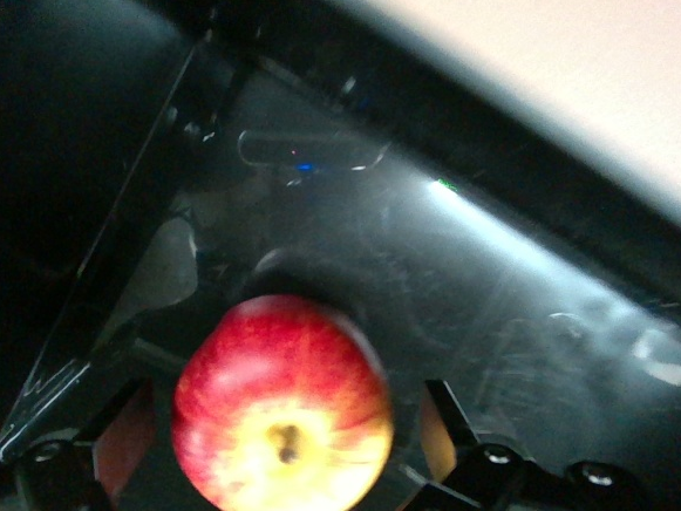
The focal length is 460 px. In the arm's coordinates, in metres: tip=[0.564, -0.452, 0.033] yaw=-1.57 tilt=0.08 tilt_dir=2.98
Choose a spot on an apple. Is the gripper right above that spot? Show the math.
Apple: at (283, 417)
Going straight down, the gripper lands at: (287, 406)
Error right in the picture ≈ 0.002 m
Error up in the picture ≈ 0.015 m (as if seen from straight overhead; perspective puts the point's pixel below the landing spot)
Picture right, in the arm's axes = (cos(yaw), sin(yaw)) = (cos(-1.57), sin(-1.57)) = (0.001, -1.000)
Picture up, in the arm's axes = (-sin(yaw), cos(yaw)) = (1.000, 0.001)
Move = error right × picture right + error up × picture up = 0.002 × (0.001, -1.000) + 0.015 × (1.000, 0.001) = (0.015, -0.002) m
New position = tip + move = (0.564, -0.452) + (0.015, -0.002) = (0.579, -0.454) m
Length of the move = √(0.015² + (-0.002)²) = 0.015 m
Lined up (within 0.02 m)? 0.015 < 0.02, so yes
